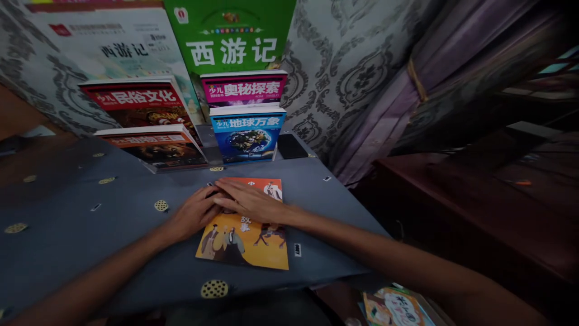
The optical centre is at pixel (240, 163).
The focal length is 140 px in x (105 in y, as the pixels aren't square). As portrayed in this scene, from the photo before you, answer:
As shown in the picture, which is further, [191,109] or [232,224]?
[191,109]

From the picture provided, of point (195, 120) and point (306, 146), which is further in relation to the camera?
point (306, 146)

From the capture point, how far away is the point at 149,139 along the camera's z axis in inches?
10.74

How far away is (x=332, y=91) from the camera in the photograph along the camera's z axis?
1.996ft

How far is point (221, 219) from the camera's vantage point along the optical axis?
0.921 feet

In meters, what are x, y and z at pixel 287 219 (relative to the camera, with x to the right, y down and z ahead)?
(0.075, 0.120, 0.229)

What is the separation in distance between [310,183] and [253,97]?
0.957 feet

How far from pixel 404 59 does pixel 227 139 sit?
808 millimetres

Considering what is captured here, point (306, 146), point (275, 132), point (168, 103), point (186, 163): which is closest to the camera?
point (168, 103)

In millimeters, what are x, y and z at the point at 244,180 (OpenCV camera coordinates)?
(9, 59, 354)

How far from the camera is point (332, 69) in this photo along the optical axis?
53.8cm

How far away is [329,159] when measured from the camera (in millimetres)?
1007

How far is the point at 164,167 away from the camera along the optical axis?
0.421m

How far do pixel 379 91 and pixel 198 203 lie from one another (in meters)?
0.931

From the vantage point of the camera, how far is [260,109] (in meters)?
0.285

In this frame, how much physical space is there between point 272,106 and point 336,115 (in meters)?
0.619

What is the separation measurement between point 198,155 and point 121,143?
0.158m

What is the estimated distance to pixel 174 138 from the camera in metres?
0.274

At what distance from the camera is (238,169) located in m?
0.407

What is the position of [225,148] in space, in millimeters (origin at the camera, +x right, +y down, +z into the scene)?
(-39, -49, 358)

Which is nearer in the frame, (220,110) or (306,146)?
(220,110)

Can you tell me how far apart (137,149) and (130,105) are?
11.3cm

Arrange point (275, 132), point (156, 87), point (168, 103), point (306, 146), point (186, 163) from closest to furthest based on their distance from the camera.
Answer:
point (156, 87) < point (168, 103) < point (275, 132) < point (186, 163) < point (306, 146)
